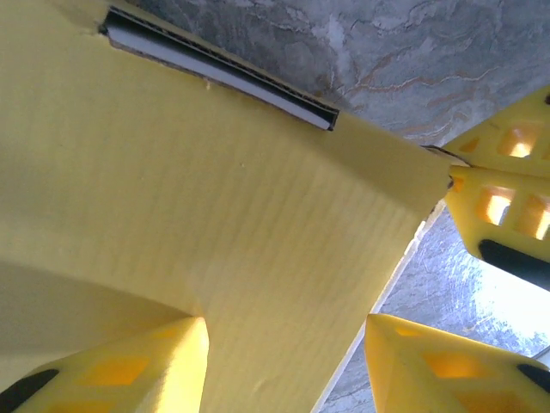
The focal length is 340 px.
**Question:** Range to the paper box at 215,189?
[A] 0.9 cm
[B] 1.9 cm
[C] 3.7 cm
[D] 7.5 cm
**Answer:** [D]

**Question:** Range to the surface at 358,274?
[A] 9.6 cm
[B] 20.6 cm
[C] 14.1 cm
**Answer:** [A]

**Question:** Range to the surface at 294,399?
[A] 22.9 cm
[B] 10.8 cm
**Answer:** [B]

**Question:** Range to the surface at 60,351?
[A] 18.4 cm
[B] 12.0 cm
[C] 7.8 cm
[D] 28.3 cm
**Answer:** [C]

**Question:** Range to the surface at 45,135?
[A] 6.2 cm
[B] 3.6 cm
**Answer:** [A]

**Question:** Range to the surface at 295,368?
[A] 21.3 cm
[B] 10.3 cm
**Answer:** [B]

